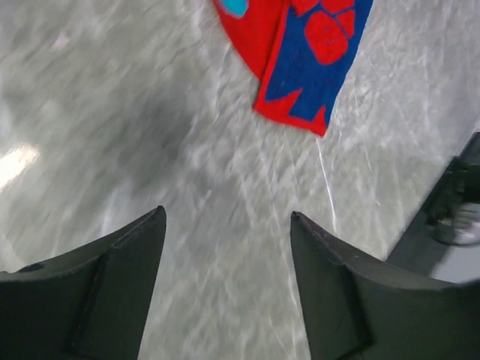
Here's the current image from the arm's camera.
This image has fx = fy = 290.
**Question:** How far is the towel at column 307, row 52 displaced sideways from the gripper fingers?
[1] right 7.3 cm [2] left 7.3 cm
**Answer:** [1] right 7.3 cm

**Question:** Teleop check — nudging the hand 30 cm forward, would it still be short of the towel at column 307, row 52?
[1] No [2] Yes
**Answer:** [1] No

